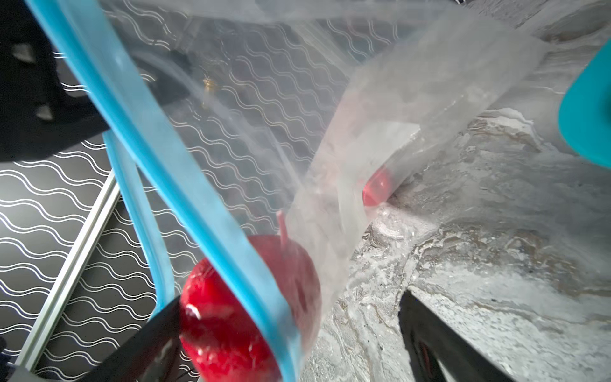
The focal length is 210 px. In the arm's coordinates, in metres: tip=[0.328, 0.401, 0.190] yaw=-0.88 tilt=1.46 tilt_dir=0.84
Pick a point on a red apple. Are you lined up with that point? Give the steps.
Red apple: at (226, 346)
Going straight down, the gripper lands at: (292, 307)
Gap right in the image: about -0.006 m
Gap up in the image: about -0.017 m
Image right, in the arm's axes = (cos(yaw), sin(yaw)) = (cos(-0.88), sin(-0.88)) = (0.637, -0.771)
Image up, in the arm's axes = (-sin(yaw), cos(yaw)) = (0.771, 0.637)
Move = gap right * image right + gap up * image up = -0.006 * (0.637, -0.771) + (-0.017) * (0.771, 0.637) = (-0.017, -0.006) m
New position = tip + move = (0.328, 0.401) + (-0.017, -0.006) = (0.311, 0.395) m
Distance to move = sqrt((-0.017)^2 + (-0.006)^2) = 0.018 m
Lined up (within 0.02 m)? 0.018 < 0.02, so yes
